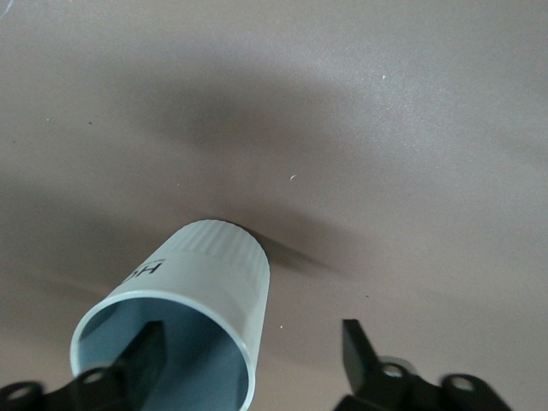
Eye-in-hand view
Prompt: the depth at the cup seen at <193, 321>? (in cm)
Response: 20.9

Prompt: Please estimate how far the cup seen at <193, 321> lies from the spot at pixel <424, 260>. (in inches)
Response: 6.0

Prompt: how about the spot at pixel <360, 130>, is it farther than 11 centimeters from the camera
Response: yep

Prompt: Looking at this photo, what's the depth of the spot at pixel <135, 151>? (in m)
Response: 0.212

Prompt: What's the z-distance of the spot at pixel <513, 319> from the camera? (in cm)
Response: 22.1

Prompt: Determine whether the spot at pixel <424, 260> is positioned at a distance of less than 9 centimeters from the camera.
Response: nope

